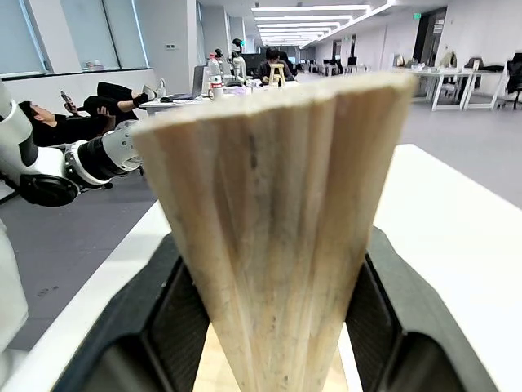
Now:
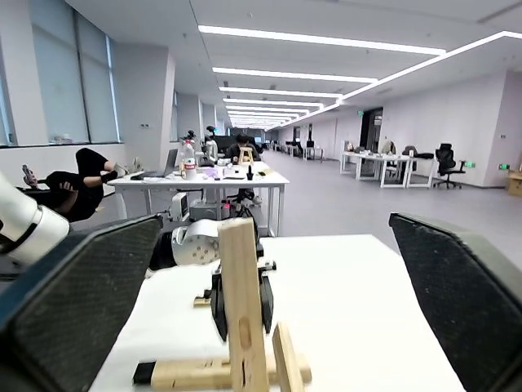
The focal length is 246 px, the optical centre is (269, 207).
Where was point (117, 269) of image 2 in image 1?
on the gripper
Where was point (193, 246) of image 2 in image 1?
moved
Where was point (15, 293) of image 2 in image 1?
on the gripper
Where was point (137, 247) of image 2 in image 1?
on the gripper
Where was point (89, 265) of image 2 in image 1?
on the gripper
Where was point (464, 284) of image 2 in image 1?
on the gripper
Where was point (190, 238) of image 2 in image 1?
moved
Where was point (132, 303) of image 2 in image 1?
on the gripper
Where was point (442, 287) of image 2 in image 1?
on the gripper
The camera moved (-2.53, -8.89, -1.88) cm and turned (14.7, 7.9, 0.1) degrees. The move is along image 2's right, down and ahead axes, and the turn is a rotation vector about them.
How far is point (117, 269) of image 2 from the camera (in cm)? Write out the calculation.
In image 1: it moves with the camera, so can't triangulate
Depth ≈ 7.1 cm
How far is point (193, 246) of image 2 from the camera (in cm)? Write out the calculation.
In image 1: it moved, so can't triangulate
Depth ≈ 36.1 cm
